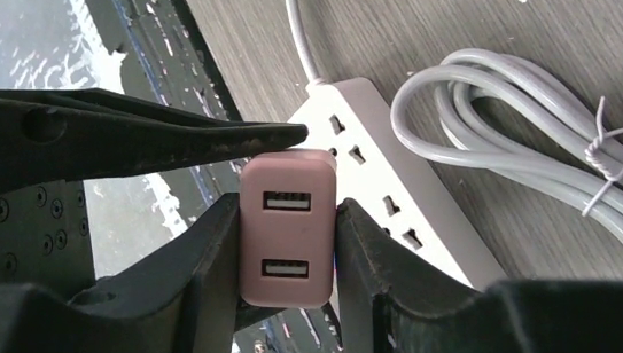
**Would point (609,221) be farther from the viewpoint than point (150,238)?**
Nope

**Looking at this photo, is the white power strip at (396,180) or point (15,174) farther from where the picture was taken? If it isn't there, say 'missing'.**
The white power strip at (396,180)

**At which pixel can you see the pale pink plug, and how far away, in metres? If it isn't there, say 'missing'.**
(285,261), 0.13 m

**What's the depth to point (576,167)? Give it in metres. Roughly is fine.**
0.21 m

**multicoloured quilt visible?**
Nope

